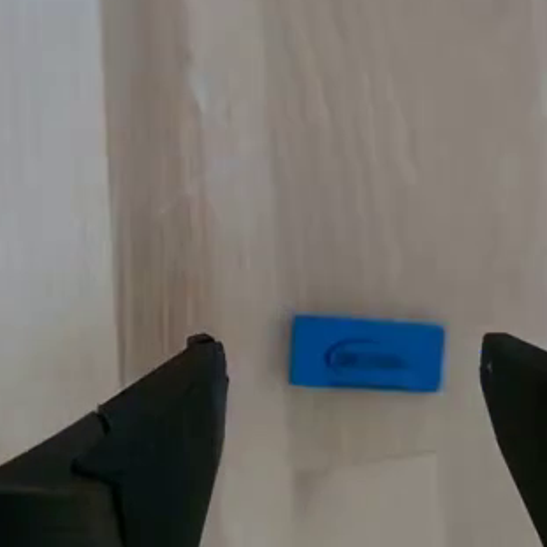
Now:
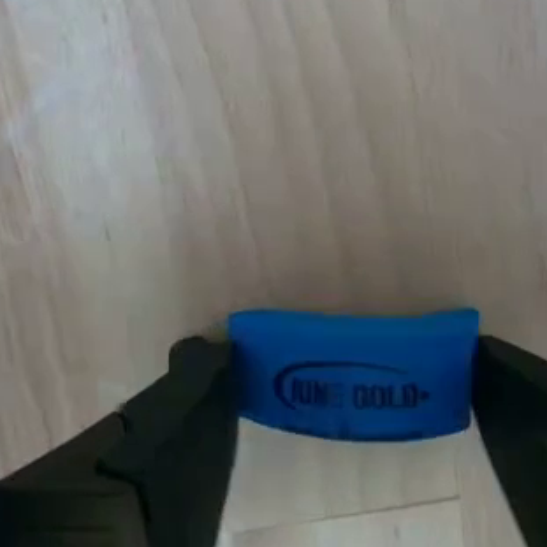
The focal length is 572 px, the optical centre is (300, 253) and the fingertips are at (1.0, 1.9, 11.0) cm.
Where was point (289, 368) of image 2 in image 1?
[336, 345]
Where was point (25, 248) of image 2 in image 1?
[184, 260]
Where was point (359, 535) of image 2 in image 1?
[375, 474]
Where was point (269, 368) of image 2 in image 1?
[322, 346]
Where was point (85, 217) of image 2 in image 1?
[226, 244]
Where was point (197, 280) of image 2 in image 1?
[290, 289]
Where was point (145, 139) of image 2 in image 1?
[269, 202]
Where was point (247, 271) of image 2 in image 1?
[318, 287]
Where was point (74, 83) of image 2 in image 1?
[232, 167]
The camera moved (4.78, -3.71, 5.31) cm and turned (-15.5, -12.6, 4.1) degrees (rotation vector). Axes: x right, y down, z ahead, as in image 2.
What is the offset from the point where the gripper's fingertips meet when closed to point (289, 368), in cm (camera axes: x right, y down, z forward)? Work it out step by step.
Match in image 1: (336, 345)
Lens distortion: small
Corrected for the turn = (336, 345) rotated by (15.5, 12.6, -4.1) degrees = (467, 182)
Shift in y = 182 − 368 = -186 px
Pixels from centre = 182 − 253 = -71 px
Depth = (focal length × move down − pixels from centre × move ahead) ÷ shift = (572 × (-3.71) − (-71) × 5.31) ÷ (-186) = (-2122.12 − (-377.01)) ÷ (-186) = -1745.11 ÷ (-186) = 9.4 cm
Right of the camera = (x − centre x) × depth ÷ focal length = (289 − 300) × 9.4 ÷ 572 = -0.2 cm
Down from the camera = (y − centre y) × depth ÷ focal length = (368 − 253) × 9.4 ÷ 572 = 1.9 cm
From the fingertips = (right, down, depth) − fingertips = (-0.2, 1.9, 9.4) − (1.0, 1.9, 11.0) = (-1.2, 0.0, -1.6) cm
Is that point where the fingertips would close? yes
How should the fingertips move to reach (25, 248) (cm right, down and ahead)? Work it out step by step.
Match in image 1: (184, 260)
Lens distortion: small
Corrected for the turn = (184, 260) rotated by (15.5, 12.6, -4.1) degrees = (306, 107)
Shift in x = 306 − 25 = 281 px
Pixels from centre = 306 − 300 = 6 px
Depth = (focal length × move right − pixels from centre × move ahead) ÷ shift = (572 × 4.78 − 6 × 5.31) ÷ 281 = (2734.16 − 31.86) ÷ 281 = 2702.3 ÷ 281 = 9.6 cm
Right of the camera = (x − centre x) × depth ÷ focal length = (25 − 300) × 9.6 ÷ 572 = -4.6 cm
Down from the camera = (y − centre y) × depth ÷ focal length = (248 − 253) × 9.6 ÷ 572 = -0.1 cm
From the fingertips = (right, down, depth) − fingertips = (-4.6, -0.1, 9.6) − (1.0, 1.9, 11.0) = (-5.6, -2.0, -1.4) cm
Is that point where the fingertips would close? no
